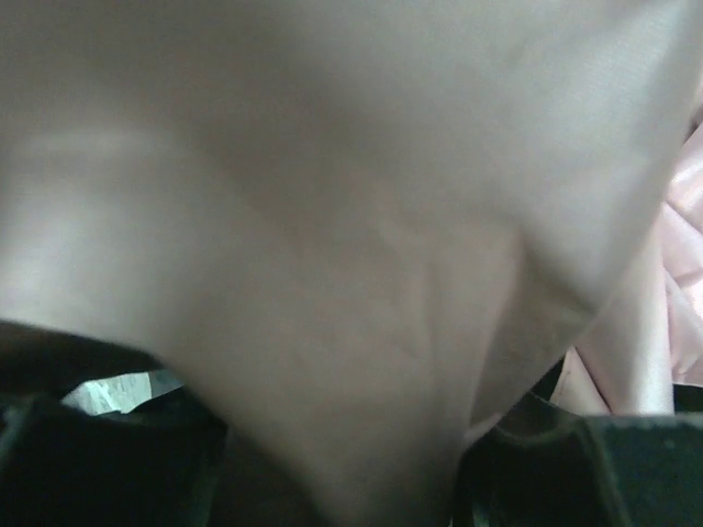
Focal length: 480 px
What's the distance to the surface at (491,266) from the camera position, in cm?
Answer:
10.0 cm.
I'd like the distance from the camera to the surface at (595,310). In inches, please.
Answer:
4.1 in.
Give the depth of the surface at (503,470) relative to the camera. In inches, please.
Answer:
1.2 in.
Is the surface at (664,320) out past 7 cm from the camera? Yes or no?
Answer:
Yes.
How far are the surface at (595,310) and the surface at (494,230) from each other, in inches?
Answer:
1.2 in.
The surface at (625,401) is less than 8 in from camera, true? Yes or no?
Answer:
Yes.
